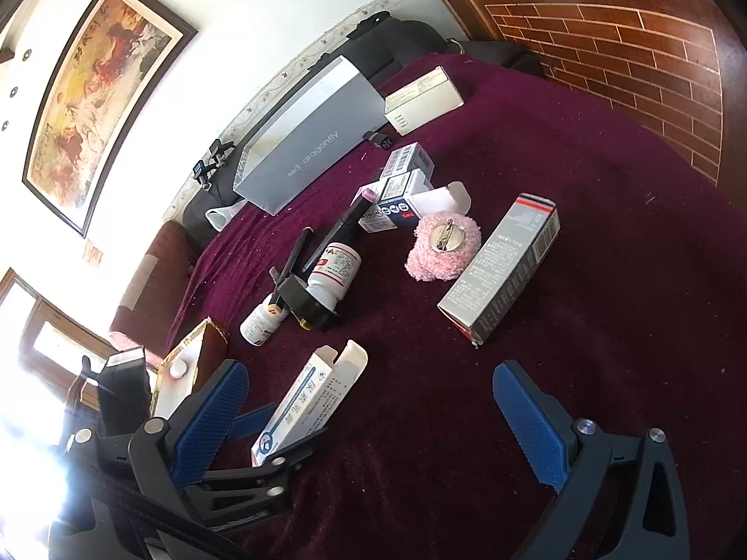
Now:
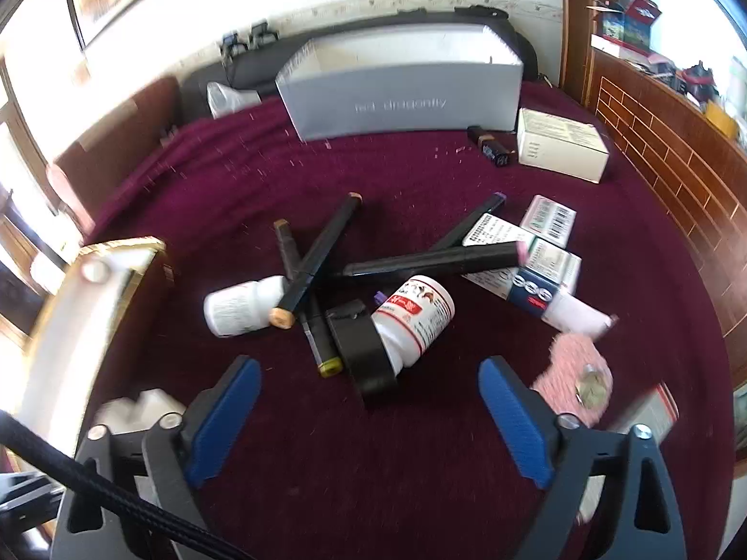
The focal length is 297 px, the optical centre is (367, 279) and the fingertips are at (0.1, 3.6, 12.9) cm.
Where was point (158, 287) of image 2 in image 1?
[219, 348]
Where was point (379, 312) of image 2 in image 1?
[312, 276]
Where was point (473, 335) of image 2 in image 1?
[386, 260]
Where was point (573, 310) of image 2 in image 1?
[421, 202]
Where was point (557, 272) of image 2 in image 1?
[401, 188]
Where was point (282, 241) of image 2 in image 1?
[274, 277]
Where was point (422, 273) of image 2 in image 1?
[329, 243]
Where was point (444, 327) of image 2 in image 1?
[358, 265]
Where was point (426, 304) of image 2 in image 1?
[330, 256]
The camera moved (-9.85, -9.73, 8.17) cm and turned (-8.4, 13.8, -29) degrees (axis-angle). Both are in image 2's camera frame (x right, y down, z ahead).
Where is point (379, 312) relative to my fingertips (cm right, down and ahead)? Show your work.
Same point in image 1: (312, 276)
Lens distortion: small
Corrected for the turn = (312, 276) rotated by (8.4, -13.8, 29) degrees = (255, 184)
Shift in y = 184 - 312 = -128 px
Pixels from centre = 184 - 279 = -95 px
Depth = (focal length * move down - pixels from centre * move ahead) / shift = (297 * (-9.73) - (-95) * 8.17) / (-128) = (-2889.81 - (-776.15)) / (-128) = -2113.66 / (-128) = 16.5 cm
Right of the camera = (x - centre x) * depth / focal length = (379 - 367) * 16.5 / 297 = 0.7 cm
Down from the camera = (y - centre y) * depth / focal length = (312 - 279) * 16.5 / 297 = 1.8 cm
From the fingertips = (right, down, depth) - fingertips = (0.7, 1.8, 16.5) - (0.1, 3.6, 12.9) = (0.6, -1.8, 3.6) cm
Between the fingers? no
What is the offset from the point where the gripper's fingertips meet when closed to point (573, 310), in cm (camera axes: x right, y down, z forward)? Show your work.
Same point in image 1: (421, 202)
Lens distortion: too large to triangulate
Depth by eye ~ 14.9 cm
Right of the camera ~ 12.5 cm
Down from the camera ~ 1.9 cm
From the fingertips = (right, down, depth) - fingertips = (12.5, 1.9, 14.9) - (0.1, 3.6, 12.9) = (12.4, -1.7, 2.0) cm
Between the fingers? no
